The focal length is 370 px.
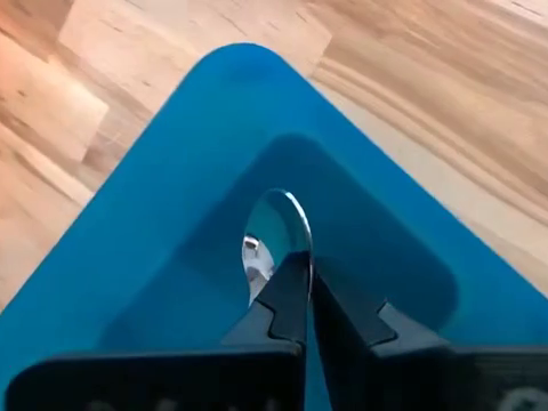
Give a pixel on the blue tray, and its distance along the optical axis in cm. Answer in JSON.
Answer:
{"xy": [155, 195], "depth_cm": 18.7}

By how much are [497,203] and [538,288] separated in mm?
36

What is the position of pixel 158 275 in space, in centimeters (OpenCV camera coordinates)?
(-5.8, 3.5, 18.7)

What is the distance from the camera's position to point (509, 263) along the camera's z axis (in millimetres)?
143

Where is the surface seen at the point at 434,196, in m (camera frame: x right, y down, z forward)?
(0.066, -0.004, 0.150)

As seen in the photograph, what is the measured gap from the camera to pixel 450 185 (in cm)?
14.9

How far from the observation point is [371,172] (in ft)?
0.515

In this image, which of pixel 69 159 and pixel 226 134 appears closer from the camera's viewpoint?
pixel 226 134

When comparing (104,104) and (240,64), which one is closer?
(240,64)

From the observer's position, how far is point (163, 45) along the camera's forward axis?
186 mm

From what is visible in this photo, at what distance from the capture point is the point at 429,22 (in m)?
0.150

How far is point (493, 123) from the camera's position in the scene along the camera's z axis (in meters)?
0.144

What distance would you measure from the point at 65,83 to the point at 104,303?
0.121m

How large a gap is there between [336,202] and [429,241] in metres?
0.042

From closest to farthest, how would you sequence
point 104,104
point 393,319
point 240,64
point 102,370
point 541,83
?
point 102,370, point 393,319, point 541,83, point 240,64, point 104,104

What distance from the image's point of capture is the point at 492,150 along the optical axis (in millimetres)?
144

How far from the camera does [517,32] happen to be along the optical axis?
0.463 ft

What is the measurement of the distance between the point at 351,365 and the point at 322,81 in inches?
5.03
